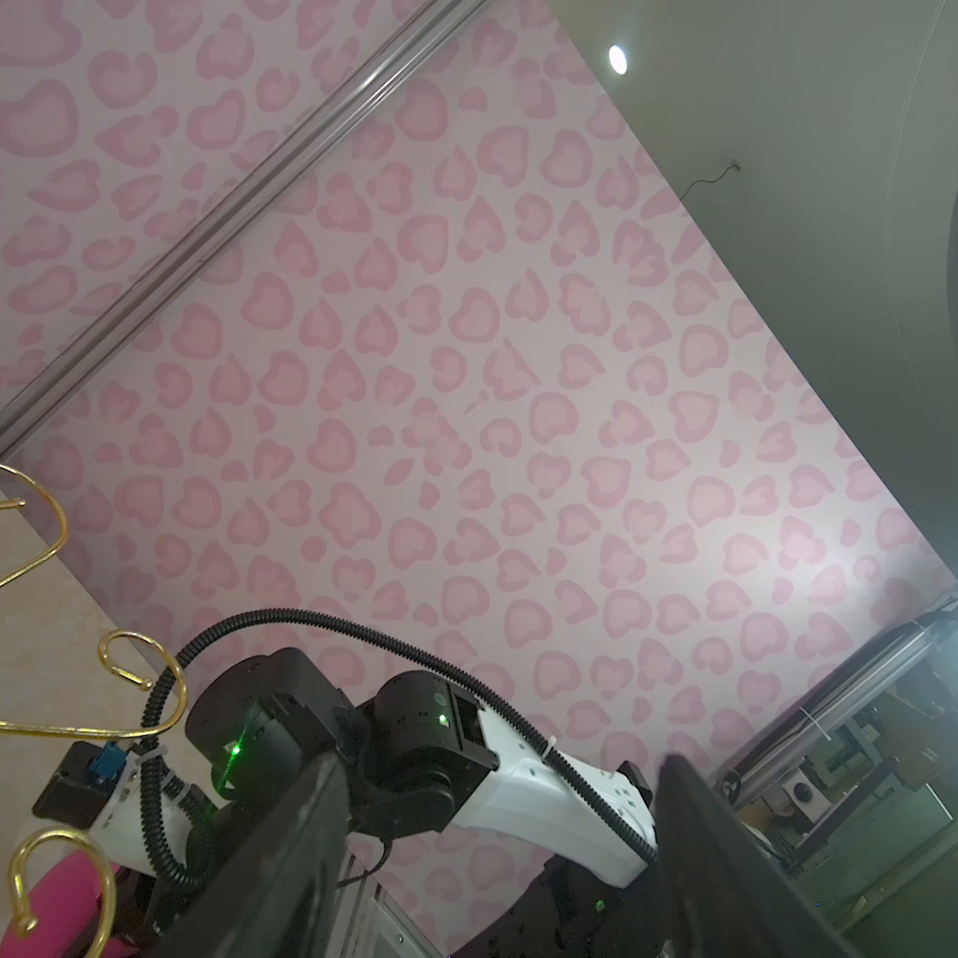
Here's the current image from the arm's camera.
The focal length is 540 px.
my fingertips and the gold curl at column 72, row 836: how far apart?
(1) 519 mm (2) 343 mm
(2)

